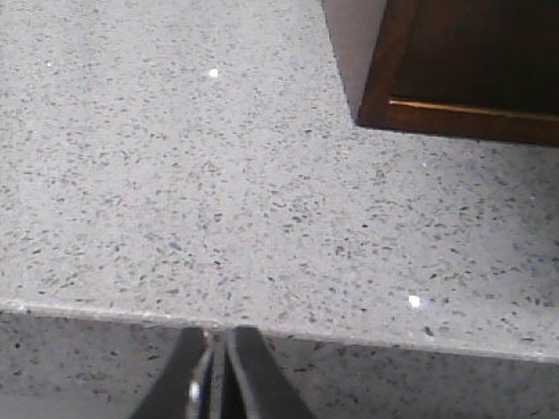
estimated depth of point (194,142): 25.7 centimetres.
point (359,273) camera depth: 21.0 centimetres.
point (464,97) z-depth: 28.5 centimetres.
deeper of point (51,108) and point (100,238): Point (51,108).
depth reading for point (201,264): 20.2 centimetres.
